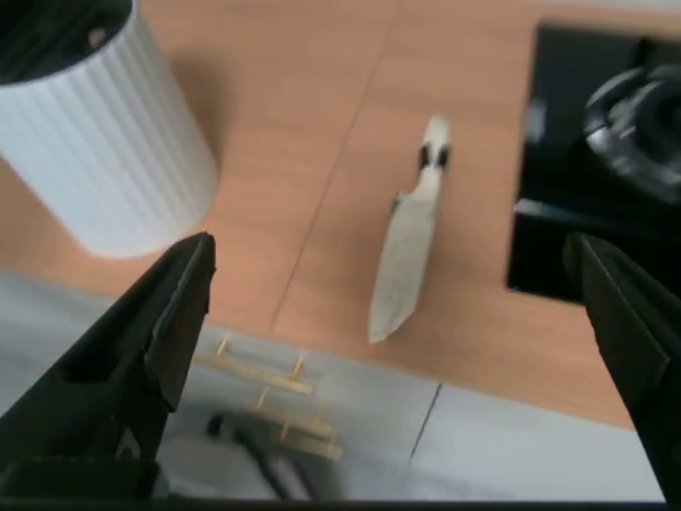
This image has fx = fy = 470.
The width across the knife at (412, 249) works out to 1.8 inches.
From the viewpoint of this photo, the knife at (412, 249) is 17.0 inches away.
Measured in 3D, the distance from the holder at (68, 121) to the knife at (412, 249) is 11.3 inches.
